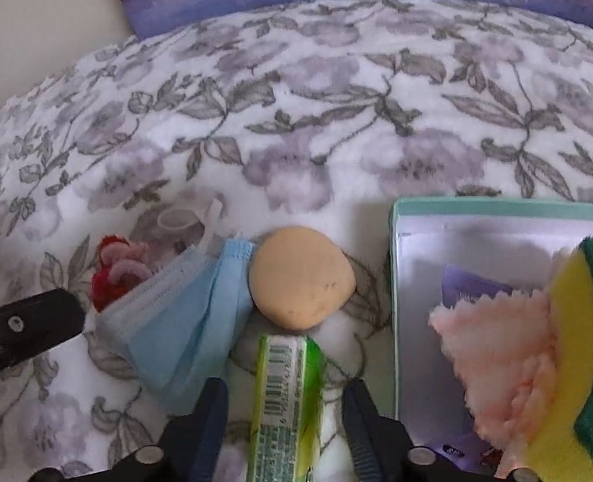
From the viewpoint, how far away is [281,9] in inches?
13.29

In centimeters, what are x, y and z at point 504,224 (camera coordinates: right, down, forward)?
(10.8, -1.2, 16.5)

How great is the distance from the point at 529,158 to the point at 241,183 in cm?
18.9

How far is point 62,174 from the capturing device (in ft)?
0.92

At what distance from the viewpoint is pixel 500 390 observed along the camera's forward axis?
0.10 metres

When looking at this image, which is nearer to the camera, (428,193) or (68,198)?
(428,193)

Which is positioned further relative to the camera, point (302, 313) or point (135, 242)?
point (135, 242)

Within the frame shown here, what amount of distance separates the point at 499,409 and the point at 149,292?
5.81 inches

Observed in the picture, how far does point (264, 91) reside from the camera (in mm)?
252

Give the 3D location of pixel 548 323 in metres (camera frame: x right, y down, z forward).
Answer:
(0.111, 0.031, 0.126)

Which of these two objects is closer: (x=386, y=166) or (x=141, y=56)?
(x=386, y=166)

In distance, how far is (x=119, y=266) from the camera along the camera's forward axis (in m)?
0.16

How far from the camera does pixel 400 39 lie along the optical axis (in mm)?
272

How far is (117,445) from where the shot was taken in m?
0.16

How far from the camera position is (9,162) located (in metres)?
0.34

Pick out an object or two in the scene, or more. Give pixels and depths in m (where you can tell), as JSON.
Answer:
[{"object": "green packet", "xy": [284, 425], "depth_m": 0.110}, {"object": "beige sponge", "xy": [302, 285], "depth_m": 0.166}, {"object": "box", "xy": [398, 291]}]

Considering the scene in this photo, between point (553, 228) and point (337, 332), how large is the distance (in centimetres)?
13.3
